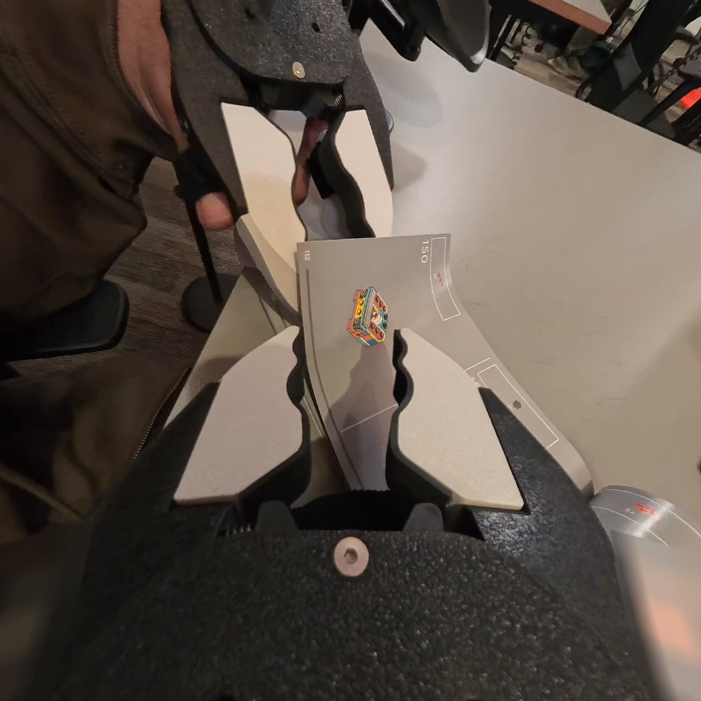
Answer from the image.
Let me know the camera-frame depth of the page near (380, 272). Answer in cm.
16.0 cm
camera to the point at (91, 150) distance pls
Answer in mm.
167 mm
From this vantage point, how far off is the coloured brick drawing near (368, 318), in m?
0.161 m
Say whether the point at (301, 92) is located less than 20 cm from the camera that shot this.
yep
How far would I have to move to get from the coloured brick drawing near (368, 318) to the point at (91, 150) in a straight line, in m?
0.183 m
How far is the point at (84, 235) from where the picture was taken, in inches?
7.8 in
